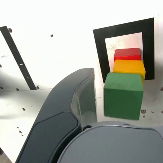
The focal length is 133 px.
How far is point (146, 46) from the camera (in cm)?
22.1
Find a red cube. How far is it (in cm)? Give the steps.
Position in the image: (127, 53)
Edges: (114, 54), (140, 54)
Size in pixels = 140 - 114 = 26 px
Actual size: about 3.9 cm
Depth = focal length * actual size / size in pixels = 133 * 3.9 / 26 = 19.9 cm
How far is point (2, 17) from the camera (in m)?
0.254
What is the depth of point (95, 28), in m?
0.226
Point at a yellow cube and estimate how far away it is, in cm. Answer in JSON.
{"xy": [129, 66], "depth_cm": 17.5}
